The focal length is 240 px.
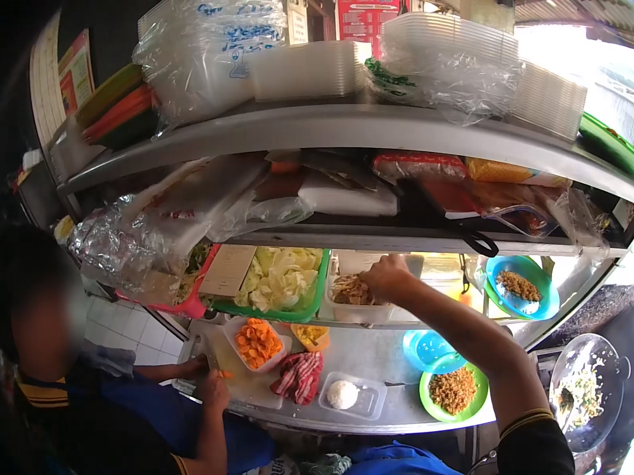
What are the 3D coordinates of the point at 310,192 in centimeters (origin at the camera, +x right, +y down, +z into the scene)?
(-0.8, -5.2, 28.0)

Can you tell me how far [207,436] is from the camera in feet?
1.218

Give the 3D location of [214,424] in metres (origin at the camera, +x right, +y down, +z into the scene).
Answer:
(-0.261, 0.432, 0.411)

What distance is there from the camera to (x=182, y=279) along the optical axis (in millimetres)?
526

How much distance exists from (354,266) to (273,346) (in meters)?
0.379

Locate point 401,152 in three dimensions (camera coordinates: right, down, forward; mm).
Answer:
(101, -105, 274)

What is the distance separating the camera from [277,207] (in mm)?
271

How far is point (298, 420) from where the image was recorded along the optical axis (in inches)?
21.92

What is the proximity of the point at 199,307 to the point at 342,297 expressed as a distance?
30.5 centimetres

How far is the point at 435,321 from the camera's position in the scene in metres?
0.294

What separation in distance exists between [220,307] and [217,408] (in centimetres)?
28.7

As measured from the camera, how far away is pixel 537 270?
0.412 meters

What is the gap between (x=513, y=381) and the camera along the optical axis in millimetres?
194

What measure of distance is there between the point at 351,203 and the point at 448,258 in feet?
2.026

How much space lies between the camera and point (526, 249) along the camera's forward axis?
0.220 metres

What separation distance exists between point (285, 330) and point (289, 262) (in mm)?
420

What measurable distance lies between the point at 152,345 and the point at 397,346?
1.878m

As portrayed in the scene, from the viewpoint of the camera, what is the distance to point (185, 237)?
0.745 ft
